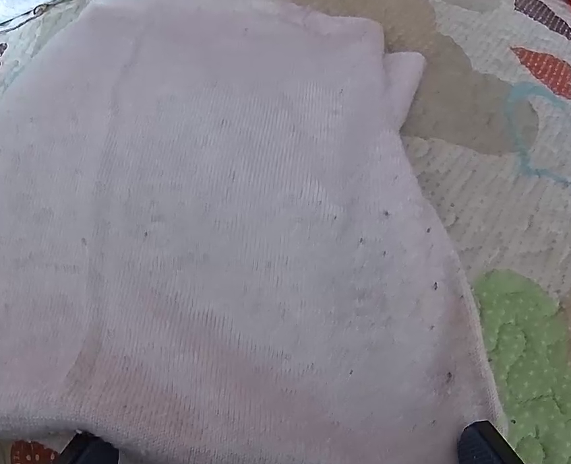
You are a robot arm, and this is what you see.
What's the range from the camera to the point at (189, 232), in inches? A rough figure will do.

5 in.

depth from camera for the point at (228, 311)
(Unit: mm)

115 mm.

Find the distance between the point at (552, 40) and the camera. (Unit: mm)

280 mm.

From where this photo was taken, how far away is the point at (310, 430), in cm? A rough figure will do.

10 cm.

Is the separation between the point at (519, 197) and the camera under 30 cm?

Yes.

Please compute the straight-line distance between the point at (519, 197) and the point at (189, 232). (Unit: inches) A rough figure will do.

6 in.

